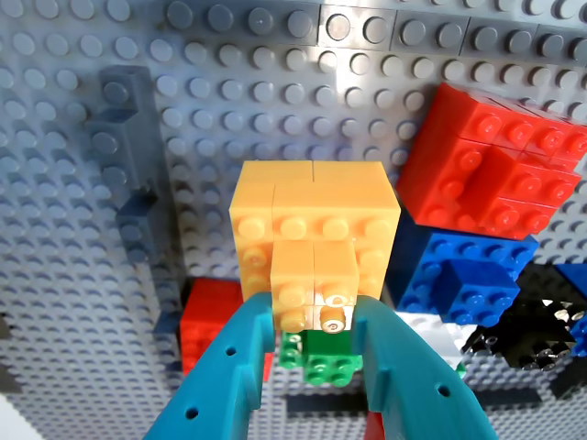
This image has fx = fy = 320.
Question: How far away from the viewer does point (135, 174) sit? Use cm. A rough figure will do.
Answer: 7 centimetres

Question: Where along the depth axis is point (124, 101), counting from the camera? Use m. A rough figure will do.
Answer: 0.07 metres

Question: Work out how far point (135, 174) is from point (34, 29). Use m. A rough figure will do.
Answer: 0.04 metres

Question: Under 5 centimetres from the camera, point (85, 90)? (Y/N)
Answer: N

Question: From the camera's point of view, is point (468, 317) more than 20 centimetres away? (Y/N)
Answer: N

